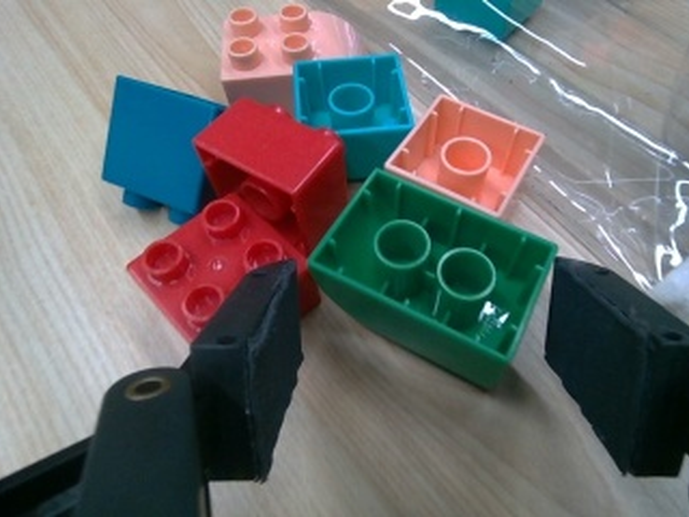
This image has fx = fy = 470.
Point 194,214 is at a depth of 5 in.
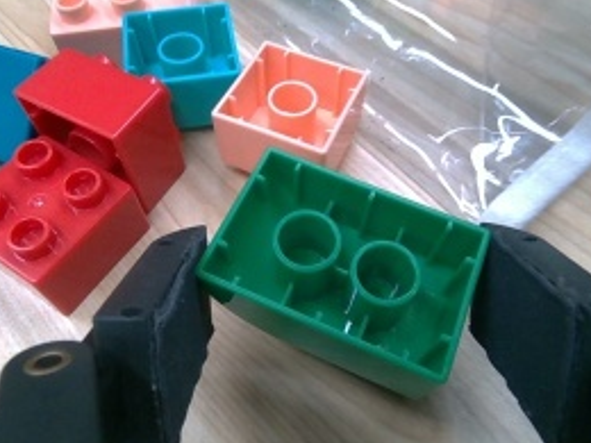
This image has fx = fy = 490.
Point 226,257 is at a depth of 3 in.
